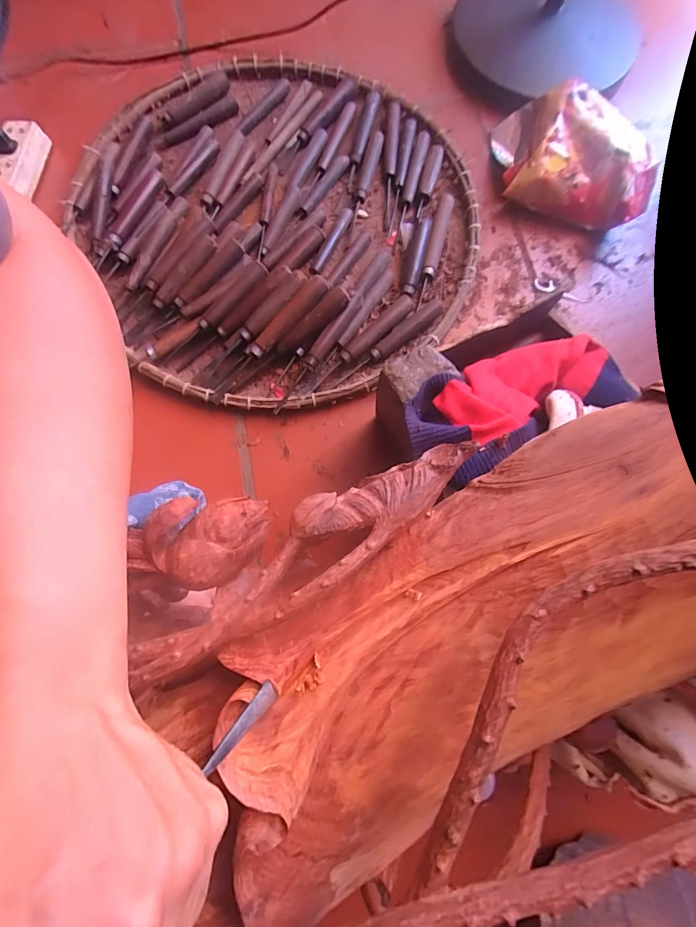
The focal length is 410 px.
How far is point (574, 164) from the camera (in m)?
0.493
